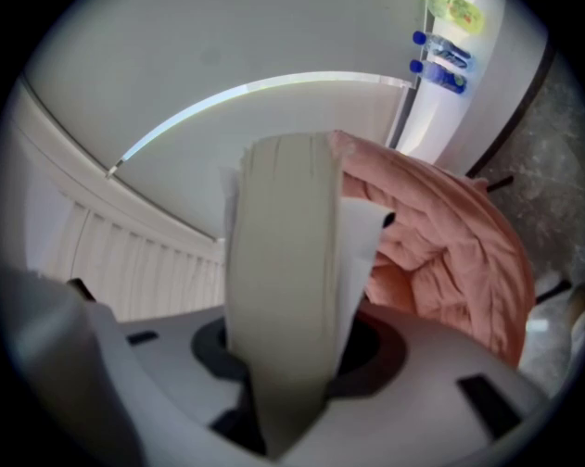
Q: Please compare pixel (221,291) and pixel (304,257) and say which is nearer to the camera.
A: pixel (304,257)
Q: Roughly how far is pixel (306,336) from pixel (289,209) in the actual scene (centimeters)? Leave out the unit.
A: 6.1
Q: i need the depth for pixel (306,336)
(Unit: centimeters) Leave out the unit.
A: 5.8
